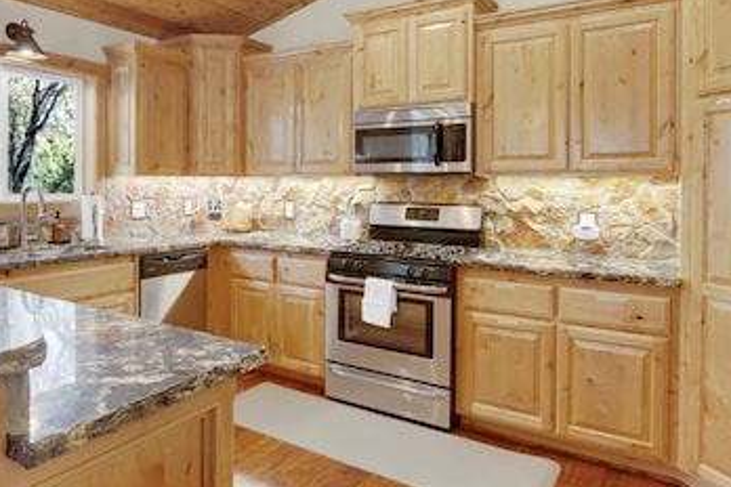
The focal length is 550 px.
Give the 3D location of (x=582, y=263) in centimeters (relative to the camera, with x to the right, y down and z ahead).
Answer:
(109, 8, 314)

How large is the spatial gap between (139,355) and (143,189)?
3314 millimetres

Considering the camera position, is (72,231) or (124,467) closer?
(124,467)

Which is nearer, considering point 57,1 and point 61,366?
point 61,366

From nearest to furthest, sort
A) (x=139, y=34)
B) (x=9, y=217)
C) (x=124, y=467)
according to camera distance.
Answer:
1. (x=124, y=467)
2. (x=9, y=217)
3. (x=139, y=34)

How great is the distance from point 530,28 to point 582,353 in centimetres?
180

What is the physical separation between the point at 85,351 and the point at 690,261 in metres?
2.58

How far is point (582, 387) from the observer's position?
9.95 ft

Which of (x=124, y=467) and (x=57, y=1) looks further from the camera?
(x=57, y=1)

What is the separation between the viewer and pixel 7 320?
0.81 meters

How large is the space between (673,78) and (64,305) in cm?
302

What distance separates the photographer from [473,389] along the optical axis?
3272mm

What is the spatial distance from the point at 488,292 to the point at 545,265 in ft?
1.07

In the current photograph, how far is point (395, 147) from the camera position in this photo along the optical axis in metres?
3.57

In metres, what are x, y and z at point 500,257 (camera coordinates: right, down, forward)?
(0.72, 0.06, 3.32)

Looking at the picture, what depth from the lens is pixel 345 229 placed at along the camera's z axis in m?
4.03

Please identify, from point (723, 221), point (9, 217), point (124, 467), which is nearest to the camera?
point (124, 467)

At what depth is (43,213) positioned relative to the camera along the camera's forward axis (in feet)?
10.8

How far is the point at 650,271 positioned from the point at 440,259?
3.20 ft

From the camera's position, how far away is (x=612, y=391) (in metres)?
2.98

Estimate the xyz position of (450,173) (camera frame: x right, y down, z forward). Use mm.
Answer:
(489, -453, 3523)

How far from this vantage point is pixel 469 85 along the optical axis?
3.39 m

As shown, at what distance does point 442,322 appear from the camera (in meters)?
3.23
